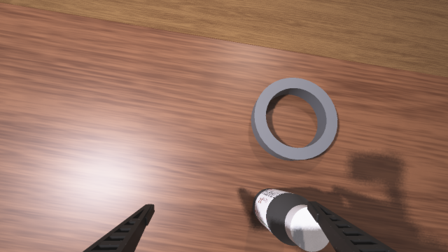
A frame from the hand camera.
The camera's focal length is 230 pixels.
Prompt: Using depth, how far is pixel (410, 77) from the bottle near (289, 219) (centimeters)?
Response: 30.5 centimeters

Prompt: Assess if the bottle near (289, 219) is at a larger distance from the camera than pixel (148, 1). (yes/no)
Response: no

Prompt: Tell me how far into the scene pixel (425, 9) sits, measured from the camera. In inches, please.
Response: 58.7 inches

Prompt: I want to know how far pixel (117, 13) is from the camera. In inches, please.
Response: 53.6 inches

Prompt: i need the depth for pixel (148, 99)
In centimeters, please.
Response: 29.7 centimeters

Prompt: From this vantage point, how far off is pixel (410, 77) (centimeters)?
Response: 32.5 centimeters

